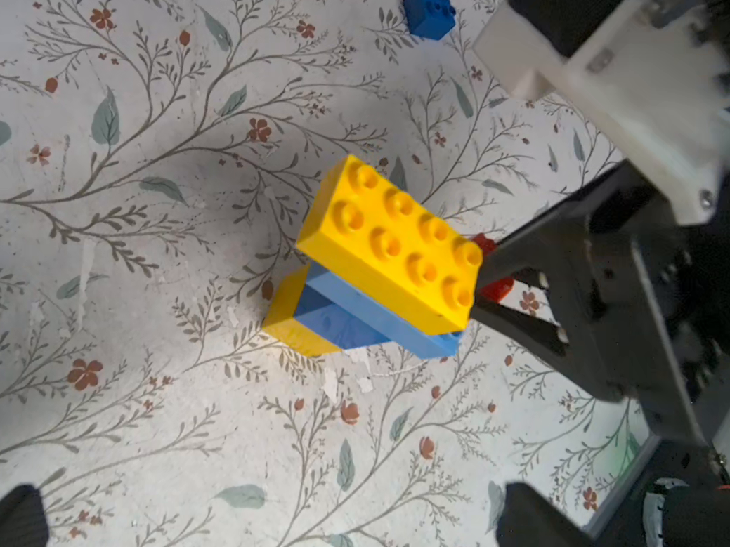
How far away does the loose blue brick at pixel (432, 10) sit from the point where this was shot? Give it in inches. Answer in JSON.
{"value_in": 14.6}
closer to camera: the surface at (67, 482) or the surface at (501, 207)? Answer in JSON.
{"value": "surface at (67, 482)"}
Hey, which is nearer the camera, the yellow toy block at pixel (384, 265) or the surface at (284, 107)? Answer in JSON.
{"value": "yellow toy block at pixel (384, 265)"}
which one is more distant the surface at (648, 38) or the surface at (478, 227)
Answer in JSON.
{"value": "surface at (478, 227)"}
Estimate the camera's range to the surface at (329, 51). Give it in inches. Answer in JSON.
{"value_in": 13.0}
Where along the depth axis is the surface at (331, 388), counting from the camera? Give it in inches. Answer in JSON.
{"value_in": 10.8}
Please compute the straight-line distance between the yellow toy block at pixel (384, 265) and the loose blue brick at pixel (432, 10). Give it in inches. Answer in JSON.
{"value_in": 11.2}
